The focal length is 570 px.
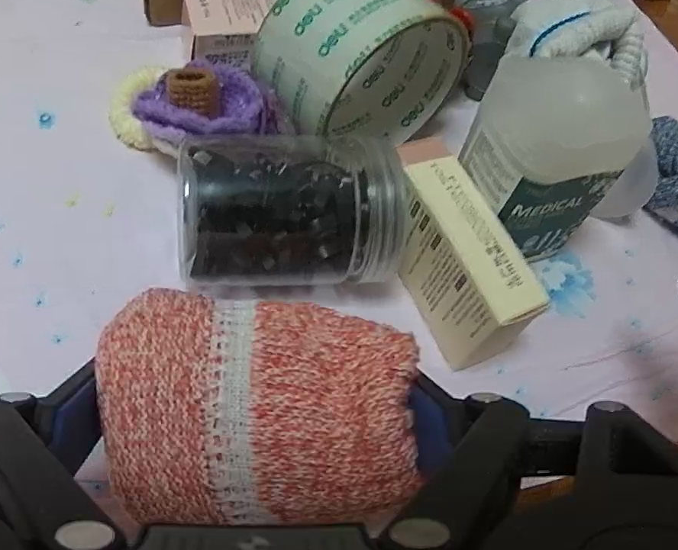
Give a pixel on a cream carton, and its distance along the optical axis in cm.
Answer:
(469,255), 18.9 cm

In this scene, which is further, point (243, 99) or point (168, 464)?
point (243, 99)

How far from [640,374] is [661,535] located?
0.630ft

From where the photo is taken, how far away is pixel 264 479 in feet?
0.394

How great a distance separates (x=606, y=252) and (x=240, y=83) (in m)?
0.189

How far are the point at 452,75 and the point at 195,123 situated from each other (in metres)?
0.118

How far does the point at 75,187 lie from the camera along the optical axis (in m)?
0.218

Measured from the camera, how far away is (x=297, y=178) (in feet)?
0.606

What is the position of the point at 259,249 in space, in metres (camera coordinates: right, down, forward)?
(-0.026, -0.009, 0.186)

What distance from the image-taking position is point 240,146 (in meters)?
0.189

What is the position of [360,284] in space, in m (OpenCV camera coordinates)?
(0.008, 0.004, 0.220)

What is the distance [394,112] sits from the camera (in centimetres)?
24.1

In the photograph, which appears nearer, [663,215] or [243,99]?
[243,99]

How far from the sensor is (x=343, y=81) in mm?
191

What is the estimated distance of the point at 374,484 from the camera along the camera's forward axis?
0.125 meters

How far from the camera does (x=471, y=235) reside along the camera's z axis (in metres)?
0.193

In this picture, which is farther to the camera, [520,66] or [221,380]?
[520,66]

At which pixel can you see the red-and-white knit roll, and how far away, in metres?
(259, 407), 0.122 metres

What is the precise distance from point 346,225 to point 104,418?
0.100 m
